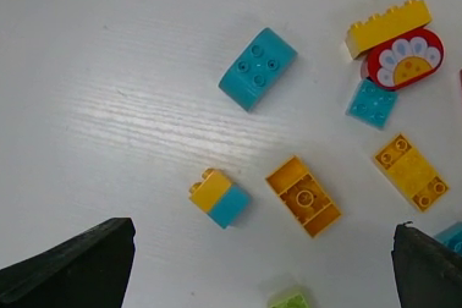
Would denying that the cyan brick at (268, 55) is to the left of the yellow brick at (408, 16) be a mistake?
yes
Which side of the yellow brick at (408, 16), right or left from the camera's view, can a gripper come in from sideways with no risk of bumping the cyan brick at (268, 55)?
right
